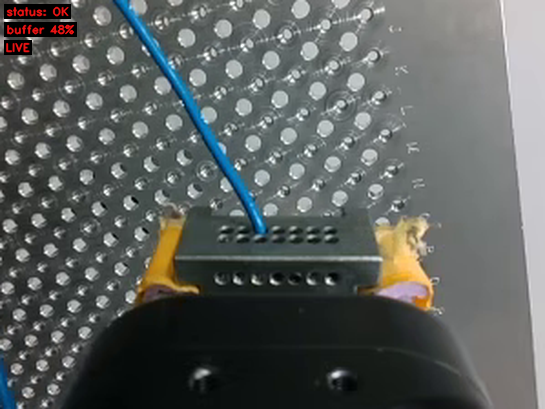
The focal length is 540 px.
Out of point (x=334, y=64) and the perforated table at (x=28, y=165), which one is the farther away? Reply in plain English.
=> The more distant is the perforated table at (x=28, y=165).
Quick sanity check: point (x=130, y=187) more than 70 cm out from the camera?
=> No
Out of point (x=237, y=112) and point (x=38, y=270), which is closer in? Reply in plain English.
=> point (x=237, y=112)
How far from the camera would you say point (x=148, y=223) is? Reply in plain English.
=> Roughly 32.5 cm from the viewpoint.
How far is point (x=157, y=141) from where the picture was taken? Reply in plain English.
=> Point (x=157, y=141) sits about 30.6 cm away.
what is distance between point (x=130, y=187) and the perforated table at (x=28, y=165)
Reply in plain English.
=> About 6.2 cm apart.
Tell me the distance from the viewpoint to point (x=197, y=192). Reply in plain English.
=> Around 31.4 cm.
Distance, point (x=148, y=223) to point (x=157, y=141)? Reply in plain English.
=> Somewhere around 5.1 cm.
